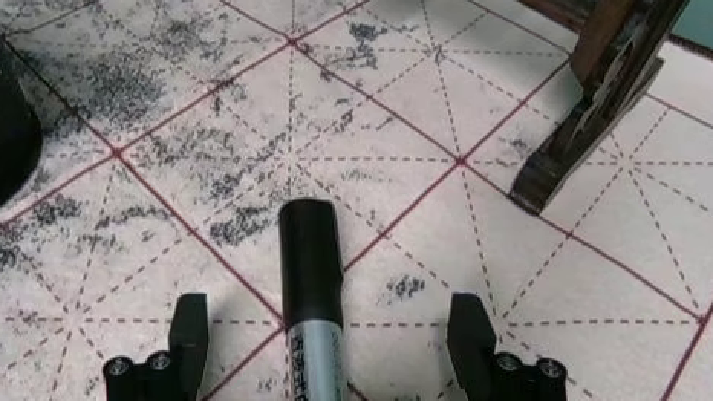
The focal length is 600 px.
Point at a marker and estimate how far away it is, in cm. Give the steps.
Pixel: (309, 230)
Opposite edges: (284, 318), (342, 316)
Size in pixels = √((342 − 284)² + (318 − 316)²) = 58 px
Actual size ≈ 1.8 cm
Distance = focal length × actual size ÷ size in pixels = 600 × 1.8 ÷ 58 = 18.6 cm
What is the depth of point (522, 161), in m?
0.250
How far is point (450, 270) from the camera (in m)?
0.213
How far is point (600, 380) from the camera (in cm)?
18.8
